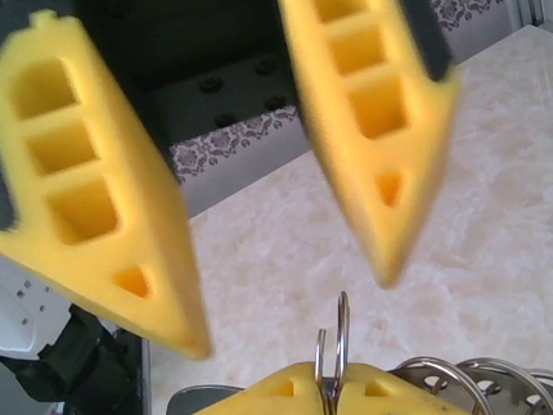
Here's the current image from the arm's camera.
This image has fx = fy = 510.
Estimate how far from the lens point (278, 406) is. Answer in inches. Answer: around 3.0 in
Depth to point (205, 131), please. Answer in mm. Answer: around 156 mm
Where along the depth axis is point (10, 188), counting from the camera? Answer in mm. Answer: around 90 mm
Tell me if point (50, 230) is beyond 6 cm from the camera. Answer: yes
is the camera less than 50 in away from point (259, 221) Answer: yes
